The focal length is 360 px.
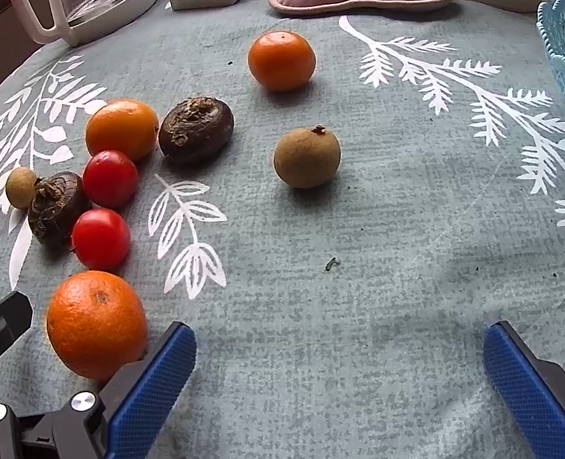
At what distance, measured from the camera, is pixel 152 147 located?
0.190 m

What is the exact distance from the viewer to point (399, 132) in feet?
0.543

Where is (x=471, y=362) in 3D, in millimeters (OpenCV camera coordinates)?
(60, 44, 100)

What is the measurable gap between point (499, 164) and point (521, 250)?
0.158 feet

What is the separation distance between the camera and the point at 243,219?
0.497 feet

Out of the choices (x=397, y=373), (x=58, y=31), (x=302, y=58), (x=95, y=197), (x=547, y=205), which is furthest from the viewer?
(x=58, y=31)

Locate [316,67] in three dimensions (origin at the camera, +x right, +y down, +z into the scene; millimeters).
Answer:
(19, -104, 213)

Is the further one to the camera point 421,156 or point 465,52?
point 465,52

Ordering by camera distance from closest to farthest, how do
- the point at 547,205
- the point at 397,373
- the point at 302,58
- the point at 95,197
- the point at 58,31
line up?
the point at 397,373 → the point at 547,205 → the point at 95,197 → the point at 302,58 → the point at 58,31

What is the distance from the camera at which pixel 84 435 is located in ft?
0.196

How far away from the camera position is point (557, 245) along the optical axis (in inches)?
4.46

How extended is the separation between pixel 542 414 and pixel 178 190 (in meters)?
0.170

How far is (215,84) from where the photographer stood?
22.5 centimetres

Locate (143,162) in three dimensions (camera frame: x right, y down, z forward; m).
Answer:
(-0.080, -0.037, 0.190)

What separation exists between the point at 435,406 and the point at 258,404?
0.184ft

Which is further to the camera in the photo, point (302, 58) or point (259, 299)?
point (302, 58)

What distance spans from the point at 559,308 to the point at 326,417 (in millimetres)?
93

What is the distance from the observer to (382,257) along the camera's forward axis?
129 millimetres

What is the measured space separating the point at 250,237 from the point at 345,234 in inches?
1.51

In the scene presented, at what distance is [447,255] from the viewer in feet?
0.403

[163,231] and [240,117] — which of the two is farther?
[240,117]

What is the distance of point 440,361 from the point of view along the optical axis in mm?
102

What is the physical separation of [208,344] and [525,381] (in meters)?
0.103
